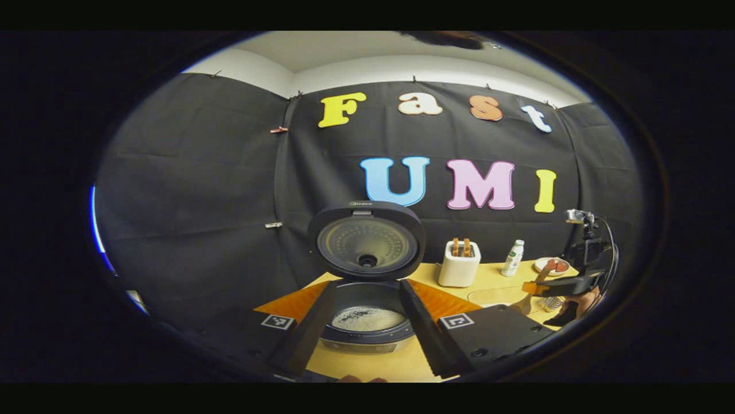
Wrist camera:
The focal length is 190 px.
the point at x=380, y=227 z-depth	13 inches
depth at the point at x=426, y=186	33 inches
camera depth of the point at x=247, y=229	33 inches
